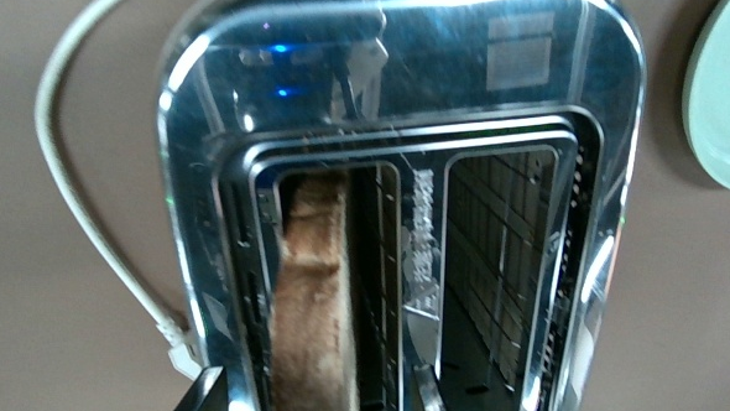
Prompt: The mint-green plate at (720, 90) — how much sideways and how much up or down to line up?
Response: 11.0 inches to the right, 5.1 inches up

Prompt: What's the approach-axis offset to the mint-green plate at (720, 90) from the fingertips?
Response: Approximately 7.7 inches

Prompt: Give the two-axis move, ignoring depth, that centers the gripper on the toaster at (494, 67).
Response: 2.0 inches to the right, 4.1 inches up

